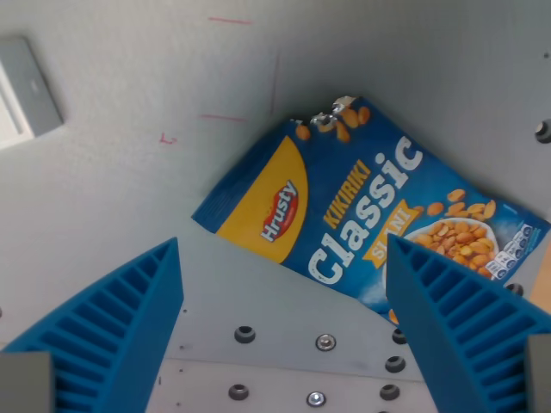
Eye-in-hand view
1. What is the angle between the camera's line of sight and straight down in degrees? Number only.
21
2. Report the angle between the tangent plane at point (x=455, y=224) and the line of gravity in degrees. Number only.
66
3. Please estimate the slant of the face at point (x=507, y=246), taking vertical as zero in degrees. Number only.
87
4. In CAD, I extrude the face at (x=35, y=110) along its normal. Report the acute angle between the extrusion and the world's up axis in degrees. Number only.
85
